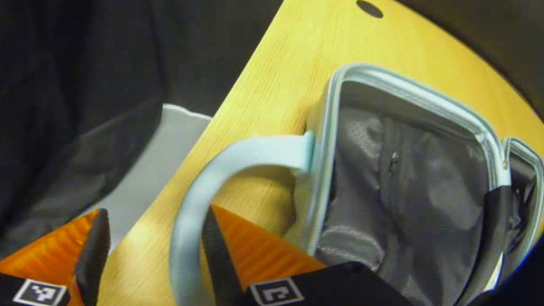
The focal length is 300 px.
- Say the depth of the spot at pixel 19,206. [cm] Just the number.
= 48.4
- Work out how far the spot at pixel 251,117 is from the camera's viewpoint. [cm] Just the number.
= 25.3
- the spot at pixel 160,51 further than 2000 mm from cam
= no
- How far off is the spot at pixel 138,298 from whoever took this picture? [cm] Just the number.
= 15.0
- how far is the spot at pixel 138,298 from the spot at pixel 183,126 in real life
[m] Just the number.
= 0.890
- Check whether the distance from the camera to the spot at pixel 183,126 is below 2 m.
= yes
